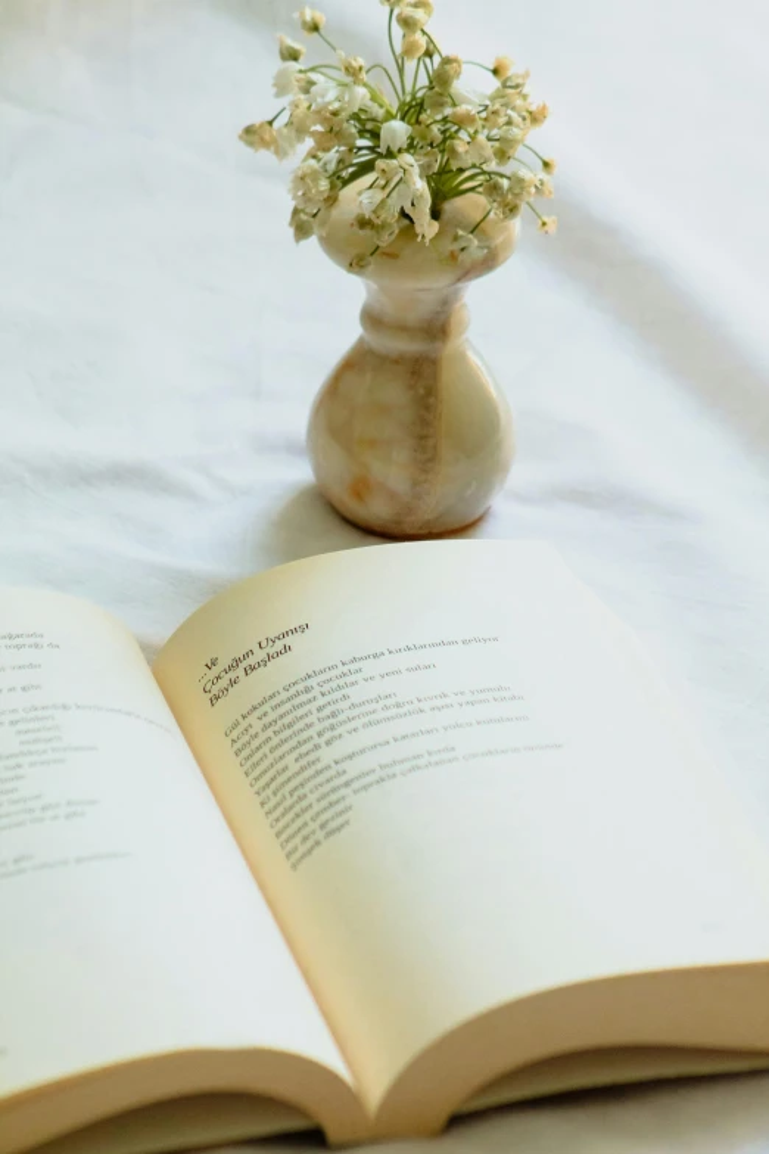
Depth order question: does the spot at pixel 265,226 come after the beige stone vase near 414,385 going away from the camera? Format: JSON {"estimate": true}
Depth order question: does the spot at pixel 435,902 come after the spot at pixel 352,431 going away from the camera? Format: JSON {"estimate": false}
please estimate depth for the spot at pixel 376,958
Answer in mm. Format: JSON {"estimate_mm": 468}
Let me check the distance from the beige stone vase near 414,385 to the spot at pixel 352,431. Answer in mm. Format: JSON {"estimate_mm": 26}
What is the direct line distance between the spot at pixel 376,958 and the spot at pixel 265,226? Answer in mm. Format: JSON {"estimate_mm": 429}
